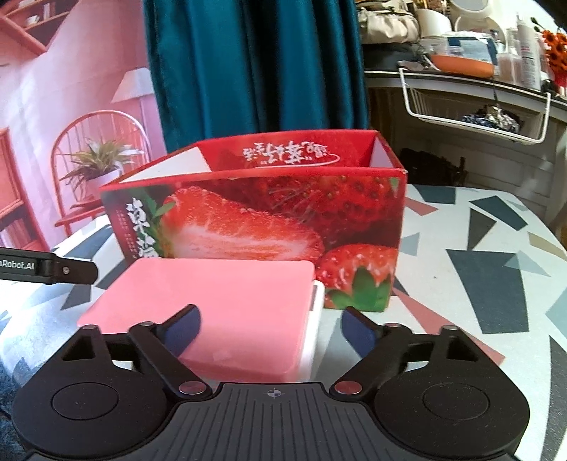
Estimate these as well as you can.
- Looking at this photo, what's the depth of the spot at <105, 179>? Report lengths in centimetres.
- 83.7 cm
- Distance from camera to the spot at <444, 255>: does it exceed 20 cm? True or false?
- True
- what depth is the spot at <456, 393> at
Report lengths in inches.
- 1.8 in
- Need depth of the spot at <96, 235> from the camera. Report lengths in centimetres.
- 46.5 cm
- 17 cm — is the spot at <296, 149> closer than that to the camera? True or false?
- False
